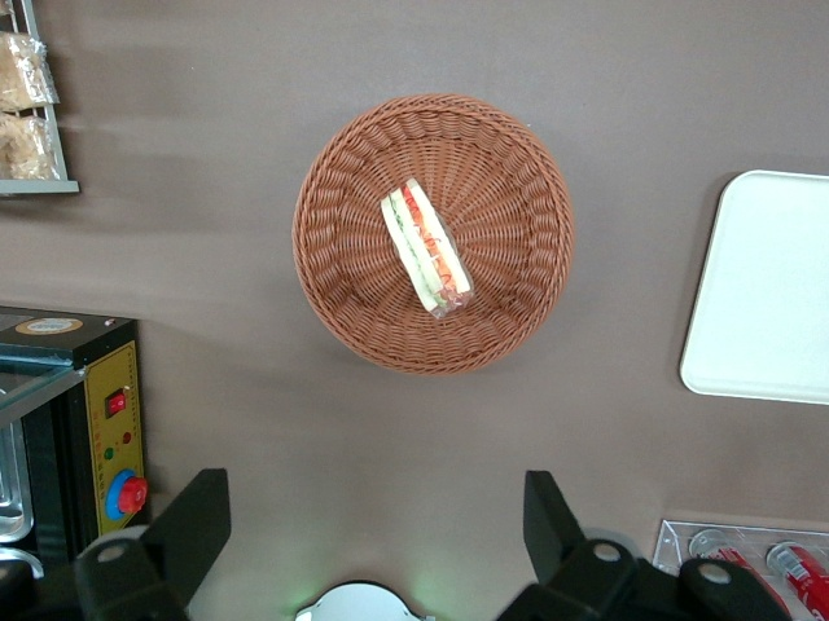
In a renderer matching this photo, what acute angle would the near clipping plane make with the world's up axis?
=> About 75 degrees
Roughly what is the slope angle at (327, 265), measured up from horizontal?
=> About 60 degrees
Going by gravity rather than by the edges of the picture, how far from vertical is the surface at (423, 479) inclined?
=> About 90 degrees
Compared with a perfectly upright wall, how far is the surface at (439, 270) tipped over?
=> About 53 degrees
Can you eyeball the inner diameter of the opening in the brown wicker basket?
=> About 0.27 m
